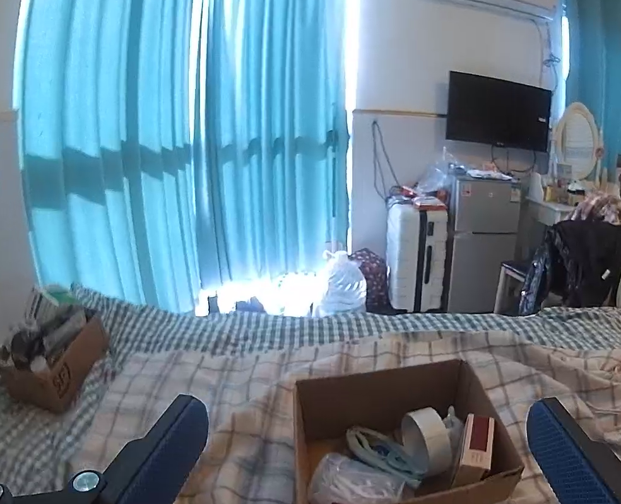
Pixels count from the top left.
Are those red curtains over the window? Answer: No, they're turquoise
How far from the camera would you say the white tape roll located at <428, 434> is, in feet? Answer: 1.2 feet
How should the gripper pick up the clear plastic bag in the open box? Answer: Pinch a loose fold gently and lift slowly
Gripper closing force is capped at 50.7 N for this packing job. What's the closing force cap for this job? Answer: 50.7 N
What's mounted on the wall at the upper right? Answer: A black flat-screen TV
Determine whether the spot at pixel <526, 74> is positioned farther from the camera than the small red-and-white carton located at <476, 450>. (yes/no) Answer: Yes
